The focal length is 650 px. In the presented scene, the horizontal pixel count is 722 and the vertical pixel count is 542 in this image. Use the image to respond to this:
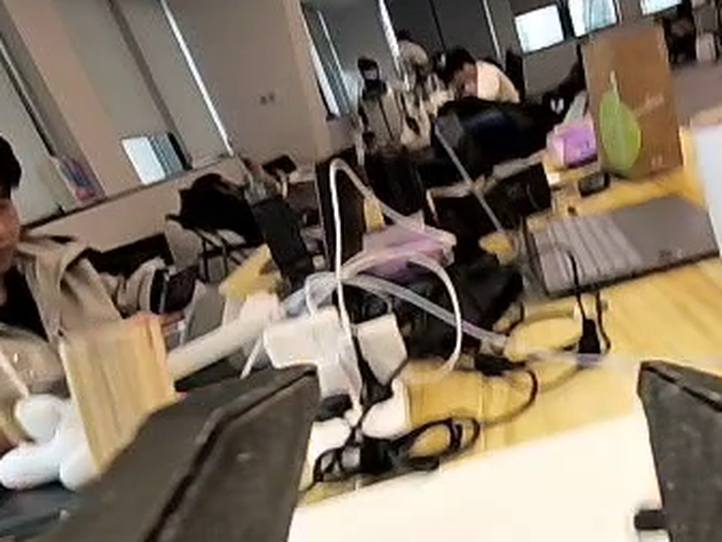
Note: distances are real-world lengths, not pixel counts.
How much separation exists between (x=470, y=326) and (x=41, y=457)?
456mm

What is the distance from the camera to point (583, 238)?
2.946 ft

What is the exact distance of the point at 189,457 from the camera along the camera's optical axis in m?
0.07

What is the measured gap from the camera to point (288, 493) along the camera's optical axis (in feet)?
0.30

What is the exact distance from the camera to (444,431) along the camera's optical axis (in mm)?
542

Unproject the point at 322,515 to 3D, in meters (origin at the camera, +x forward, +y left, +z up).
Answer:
(0.494, 0.030, -0.187)

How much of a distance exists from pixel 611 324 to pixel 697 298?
9.0cm

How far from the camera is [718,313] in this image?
0.57 m

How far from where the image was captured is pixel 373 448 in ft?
1.73

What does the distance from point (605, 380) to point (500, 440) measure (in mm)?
111

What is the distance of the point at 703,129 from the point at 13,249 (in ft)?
3.66

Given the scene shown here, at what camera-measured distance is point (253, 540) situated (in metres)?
0.08

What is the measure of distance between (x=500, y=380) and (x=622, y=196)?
2.160ft

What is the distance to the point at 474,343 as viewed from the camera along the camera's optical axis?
68.9cm

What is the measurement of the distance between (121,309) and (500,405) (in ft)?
3.24

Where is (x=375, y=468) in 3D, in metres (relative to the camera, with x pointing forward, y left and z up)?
(0.524, -0.012, -0.161)

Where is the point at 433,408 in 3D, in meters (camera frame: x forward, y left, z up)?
(0.605, -0.068, -0.130)

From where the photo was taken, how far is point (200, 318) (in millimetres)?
771
